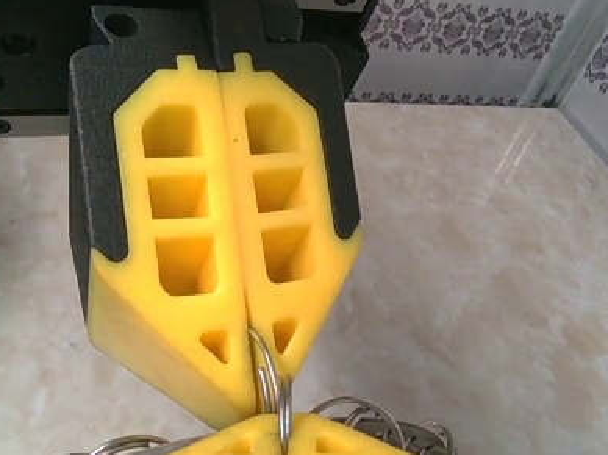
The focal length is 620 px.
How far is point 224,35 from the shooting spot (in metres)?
0.12

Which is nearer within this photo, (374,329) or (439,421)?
(439,421)

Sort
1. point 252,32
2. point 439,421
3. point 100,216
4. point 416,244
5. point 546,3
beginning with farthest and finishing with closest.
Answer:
point 546,3 → point 416,244 → point 439,421 → point 252,32 → point 100,216

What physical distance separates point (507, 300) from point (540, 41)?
448 millimetres

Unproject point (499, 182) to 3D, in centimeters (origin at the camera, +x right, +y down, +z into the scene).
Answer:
(21.8, -5.1, 69.4)

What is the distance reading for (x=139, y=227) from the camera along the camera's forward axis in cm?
10.3

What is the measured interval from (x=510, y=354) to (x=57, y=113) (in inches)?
18.22

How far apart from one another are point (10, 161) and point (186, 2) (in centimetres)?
48.4

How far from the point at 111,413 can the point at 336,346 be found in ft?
0.58

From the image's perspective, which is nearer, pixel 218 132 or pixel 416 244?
pixel 218 132

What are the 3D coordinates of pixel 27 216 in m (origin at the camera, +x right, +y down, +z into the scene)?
(-0.230, -0.009, 0.503)

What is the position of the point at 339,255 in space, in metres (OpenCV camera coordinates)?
(0.007, 0.005, 0.117)

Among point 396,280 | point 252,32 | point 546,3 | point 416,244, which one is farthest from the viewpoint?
point 546,3

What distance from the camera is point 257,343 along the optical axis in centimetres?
10.7

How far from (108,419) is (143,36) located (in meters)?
0.34

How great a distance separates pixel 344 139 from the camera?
12.3 centimetres

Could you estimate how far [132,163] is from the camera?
0.10 meters

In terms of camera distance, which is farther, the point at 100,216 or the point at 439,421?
the point at 439,421

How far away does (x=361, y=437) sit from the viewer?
0.08 meters

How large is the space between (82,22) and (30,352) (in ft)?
1.17

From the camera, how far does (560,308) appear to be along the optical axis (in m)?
0.57

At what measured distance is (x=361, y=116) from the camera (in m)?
0.72

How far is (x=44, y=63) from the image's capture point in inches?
4.99
